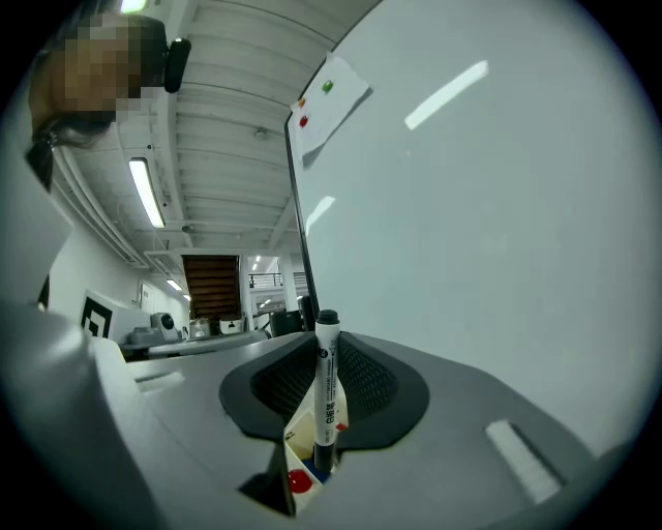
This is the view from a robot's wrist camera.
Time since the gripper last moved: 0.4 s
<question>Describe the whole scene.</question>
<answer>A wide fisheye view from a gripper shows an upright pen with a dark cap between its black fingers, beside a large glossy board with paper pinned near its upper left edge. Behind it is a bright indoor space with a white beamed ceiling, strip lights and assorted equipment. A person with a blurred face is at the upper left.</answer>
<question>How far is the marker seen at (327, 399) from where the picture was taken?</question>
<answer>0.10 m</answer>
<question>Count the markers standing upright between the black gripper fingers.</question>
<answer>There is one marker.</answer>
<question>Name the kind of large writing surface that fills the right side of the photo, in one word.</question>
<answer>Whiteboard</answer>
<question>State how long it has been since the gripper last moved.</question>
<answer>0.4 s</answer>
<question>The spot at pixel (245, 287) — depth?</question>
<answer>2.63 m</answer>
